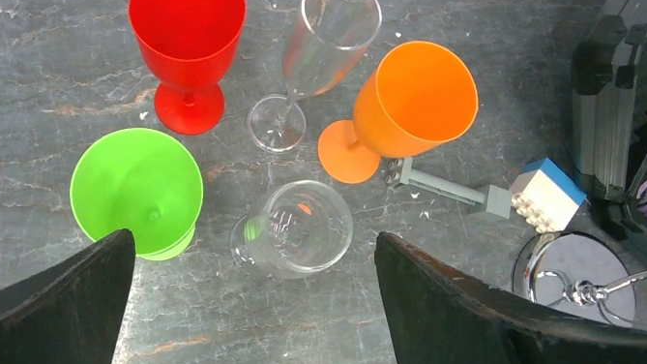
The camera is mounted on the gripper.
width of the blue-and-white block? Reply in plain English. Just about 2.8 inches.
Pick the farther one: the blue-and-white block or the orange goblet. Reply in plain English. That would be the blue-and-white block.
